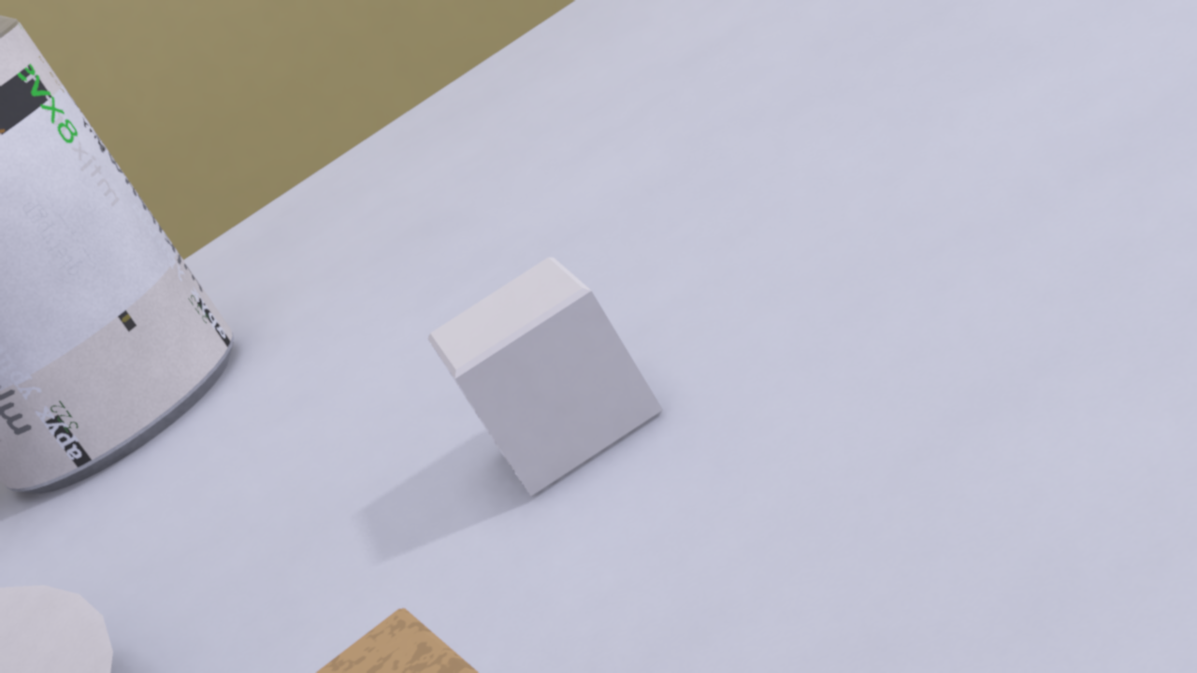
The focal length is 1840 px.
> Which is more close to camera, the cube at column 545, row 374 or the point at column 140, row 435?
The cube at column 545, row 374.
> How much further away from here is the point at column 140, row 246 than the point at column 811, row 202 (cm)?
10 centimetres.
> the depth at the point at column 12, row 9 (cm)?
80 centimetres.
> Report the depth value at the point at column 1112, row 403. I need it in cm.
26 centimetres.
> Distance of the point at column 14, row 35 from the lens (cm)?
47 centimetres.
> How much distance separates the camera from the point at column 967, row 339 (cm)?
29 centimetres.
